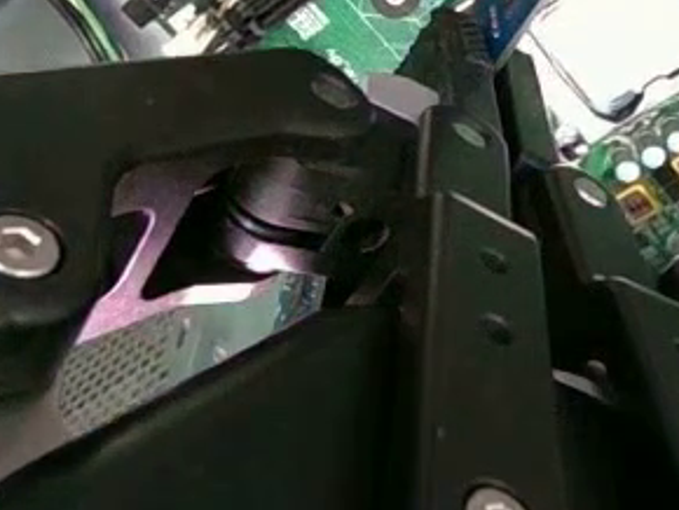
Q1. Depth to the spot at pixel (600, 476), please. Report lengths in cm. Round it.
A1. As far as I can tell, the spot at pixel (600, 476) is 9 cm from the camera.

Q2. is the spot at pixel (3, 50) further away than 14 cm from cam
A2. yes

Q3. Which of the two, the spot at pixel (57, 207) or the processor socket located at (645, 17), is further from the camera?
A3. Of the spot at pixel (57, 207) and the processor socket located at (645, 17), the one farther from the camera is the processor socket located at (645, 17).

